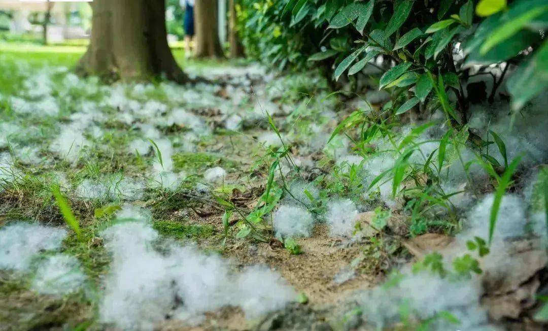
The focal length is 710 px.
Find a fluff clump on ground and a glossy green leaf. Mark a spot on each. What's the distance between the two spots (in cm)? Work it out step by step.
Fluff clump on ground: at (58, 275), depth ≈ 71.5 cm
Glossy green leaf: at (347, 62), depth ≈ 88.5 cm
Difference in the image plane ≈ 38.9 cm
Depth difference = 88.5 - 71.5 = 17.0 cm
Distance = sqrt(difference in the image plane^2 + depth difference^2) = sqrt(38.9^2 + 17.0^2) = 42.5 cm
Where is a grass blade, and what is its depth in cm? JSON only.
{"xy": [500, 194], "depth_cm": 64.5}
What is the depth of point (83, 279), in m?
0.71
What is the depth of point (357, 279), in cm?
71.9
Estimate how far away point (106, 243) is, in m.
0.78
